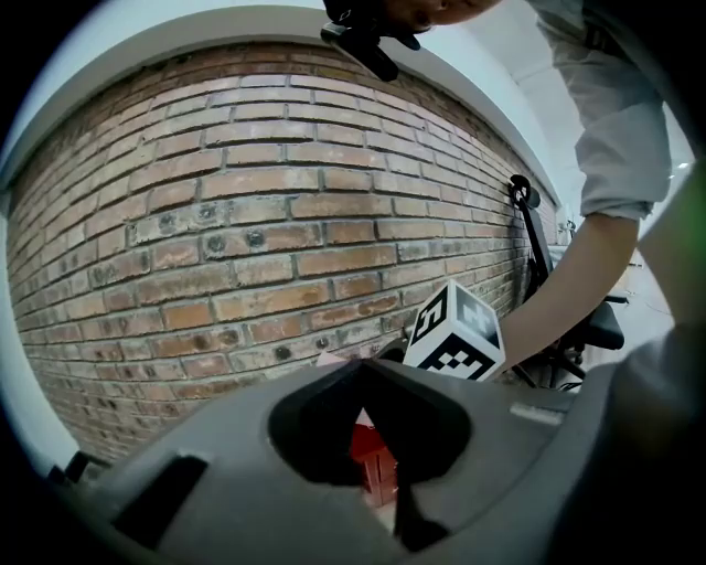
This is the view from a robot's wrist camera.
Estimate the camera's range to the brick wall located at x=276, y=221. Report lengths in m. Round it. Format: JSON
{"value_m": 0.29}
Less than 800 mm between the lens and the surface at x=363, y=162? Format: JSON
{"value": true}
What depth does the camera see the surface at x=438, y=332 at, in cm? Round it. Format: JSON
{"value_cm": 12}
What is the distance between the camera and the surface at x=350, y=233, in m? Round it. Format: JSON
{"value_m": 0.35}
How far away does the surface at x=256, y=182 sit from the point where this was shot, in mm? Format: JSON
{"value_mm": 265}
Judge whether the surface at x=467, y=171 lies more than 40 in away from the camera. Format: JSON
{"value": false}
